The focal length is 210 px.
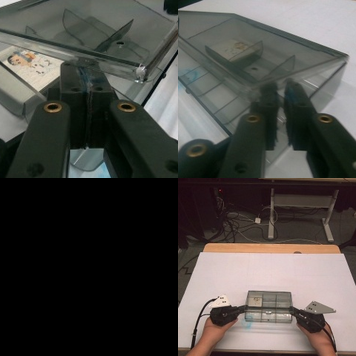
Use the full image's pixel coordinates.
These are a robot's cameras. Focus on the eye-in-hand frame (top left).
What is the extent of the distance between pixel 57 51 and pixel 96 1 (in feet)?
0.56

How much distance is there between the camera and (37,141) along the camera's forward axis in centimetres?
6.0

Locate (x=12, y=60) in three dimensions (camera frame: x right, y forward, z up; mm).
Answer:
(-63, 163, 23)

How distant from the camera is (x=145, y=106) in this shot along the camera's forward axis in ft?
0.67

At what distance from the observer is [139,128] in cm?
6.9

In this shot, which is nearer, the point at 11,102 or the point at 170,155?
the point at 170,155

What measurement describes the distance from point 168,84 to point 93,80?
162 mm

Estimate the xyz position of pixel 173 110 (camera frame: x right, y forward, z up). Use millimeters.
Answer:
(83, 212, -21)

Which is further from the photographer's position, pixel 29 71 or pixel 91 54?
pixel 29 71

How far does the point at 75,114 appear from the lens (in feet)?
0.28

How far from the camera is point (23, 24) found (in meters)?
0.18

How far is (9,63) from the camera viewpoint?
0.16m

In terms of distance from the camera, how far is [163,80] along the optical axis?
23.8cm

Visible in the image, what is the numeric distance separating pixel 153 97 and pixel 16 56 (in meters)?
0.14

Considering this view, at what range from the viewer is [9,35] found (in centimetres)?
13.1

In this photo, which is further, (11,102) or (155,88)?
(155,88)

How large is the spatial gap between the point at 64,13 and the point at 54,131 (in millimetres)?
185
